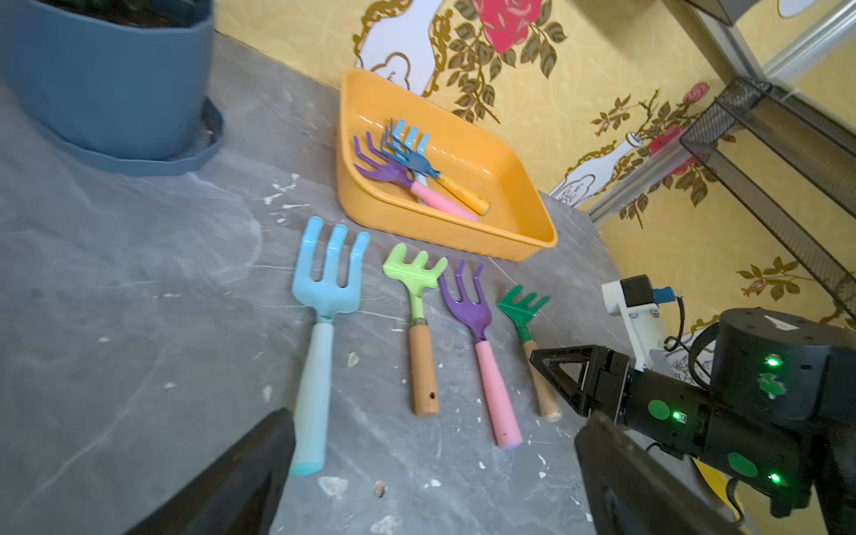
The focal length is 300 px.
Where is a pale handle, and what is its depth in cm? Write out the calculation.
Location: (313, 393)
Edges: (297, 398), (329, 400)
Size in the image = √((329 - 297)² + (400 - 398)²) = 32 px
True size ≈ 2.3 cm
Distance from the camera = focal length · true size / size in the image = 300 · 2.3 / 32 = 21.6 cm
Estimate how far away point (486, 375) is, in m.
0.33
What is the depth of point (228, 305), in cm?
24.7
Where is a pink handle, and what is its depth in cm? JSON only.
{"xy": [509, 439], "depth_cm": 29.4}
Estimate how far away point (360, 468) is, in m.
0.23
